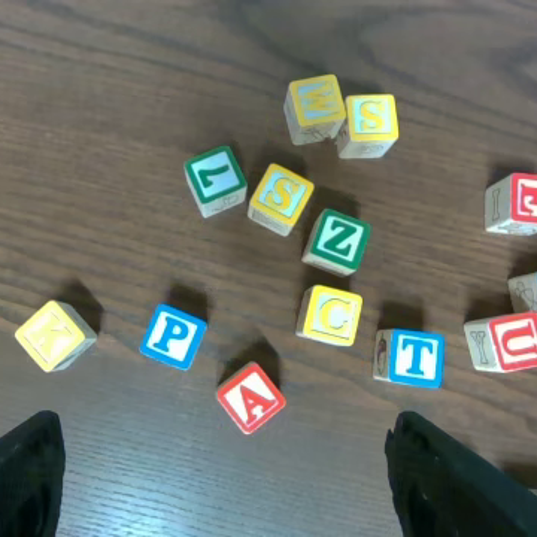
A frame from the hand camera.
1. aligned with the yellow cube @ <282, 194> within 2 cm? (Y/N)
N
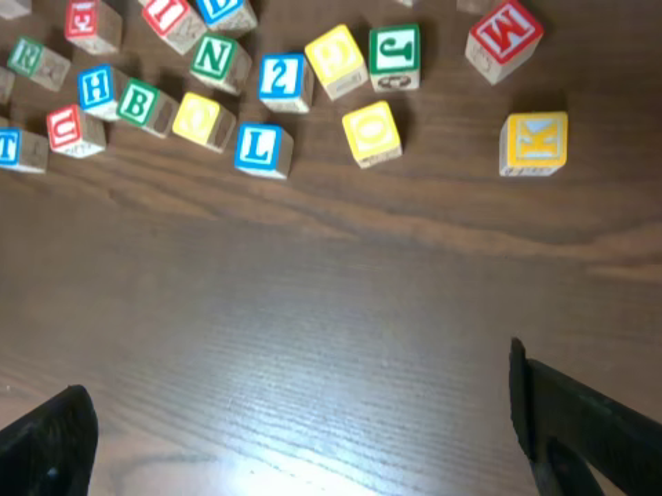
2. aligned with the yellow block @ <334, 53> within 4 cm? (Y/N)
N
